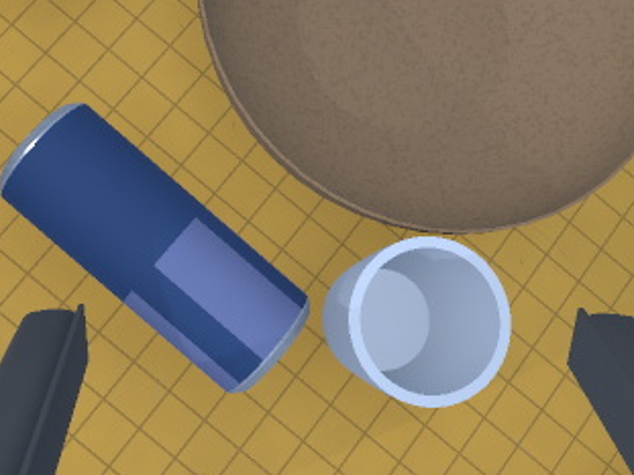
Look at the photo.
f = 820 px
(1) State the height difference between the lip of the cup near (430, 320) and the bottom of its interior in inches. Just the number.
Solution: 2.5
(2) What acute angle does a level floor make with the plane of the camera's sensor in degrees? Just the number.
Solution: 14
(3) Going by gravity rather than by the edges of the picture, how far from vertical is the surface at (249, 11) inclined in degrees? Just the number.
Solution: 59
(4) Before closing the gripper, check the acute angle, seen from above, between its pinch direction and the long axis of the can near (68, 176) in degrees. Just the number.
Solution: 40
